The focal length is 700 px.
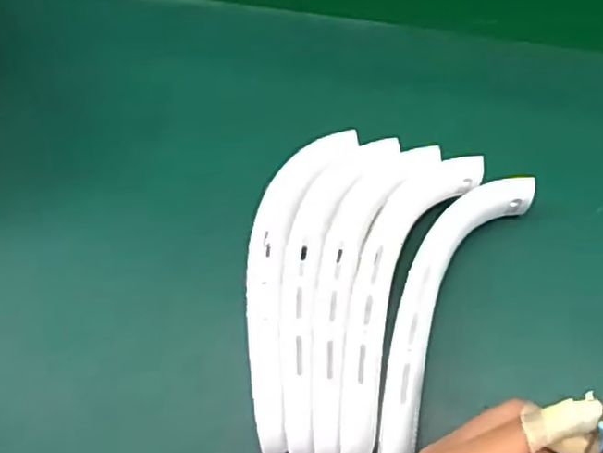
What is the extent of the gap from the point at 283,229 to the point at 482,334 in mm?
140

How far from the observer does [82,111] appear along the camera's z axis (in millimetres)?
542

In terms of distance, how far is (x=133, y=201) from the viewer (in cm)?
51.6

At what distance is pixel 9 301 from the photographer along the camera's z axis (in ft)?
1.628

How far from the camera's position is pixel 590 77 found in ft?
1.494

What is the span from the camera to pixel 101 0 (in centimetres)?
56.2

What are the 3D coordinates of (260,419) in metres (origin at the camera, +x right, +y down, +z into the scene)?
(-0.020, 0.106, 0.388)

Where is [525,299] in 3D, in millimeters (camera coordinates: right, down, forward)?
(146, 47, 430)

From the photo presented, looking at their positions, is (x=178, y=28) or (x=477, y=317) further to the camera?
(x=178, y=28)

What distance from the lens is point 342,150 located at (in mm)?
440

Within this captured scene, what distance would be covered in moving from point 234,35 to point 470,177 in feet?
0.669

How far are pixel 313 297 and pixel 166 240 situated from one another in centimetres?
13.9

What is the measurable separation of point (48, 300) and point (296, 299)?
17.9 cm

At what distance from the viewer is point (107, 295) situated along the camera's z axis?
1.622 feet

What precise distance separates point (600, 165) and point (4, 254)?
40.1cm

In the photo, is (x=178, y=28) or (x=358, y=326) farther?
(x=178, y=28)

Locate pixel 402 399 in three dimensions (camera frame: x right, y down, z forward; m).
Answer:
(0.057, 0.095, 0.373)

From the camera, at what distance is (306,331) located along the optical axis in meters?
0.402

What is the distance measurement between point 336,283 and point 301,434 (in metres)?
0.087

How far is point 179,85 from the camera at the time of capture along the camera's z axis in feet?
1.737
